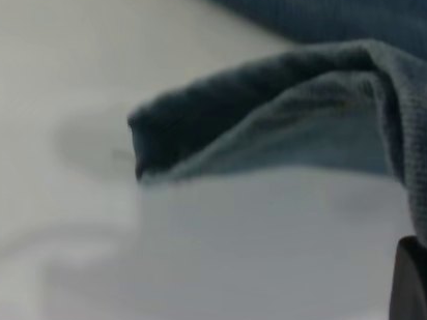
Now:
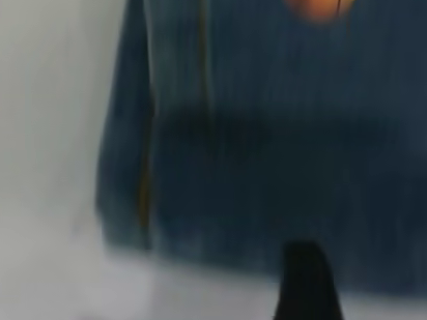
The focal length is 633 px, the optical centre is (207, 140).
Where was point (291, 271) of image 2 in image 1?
on the gripper
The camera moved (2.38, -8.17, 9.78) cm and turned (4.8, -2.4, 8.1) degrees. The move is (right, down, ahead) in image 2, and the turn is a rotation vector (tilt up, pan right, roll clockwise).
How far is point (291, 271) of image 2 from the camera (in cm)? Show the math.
Match in image 1: it moves with the camera, so can't triangulate
Depth by eye ≈ 11.1 cm
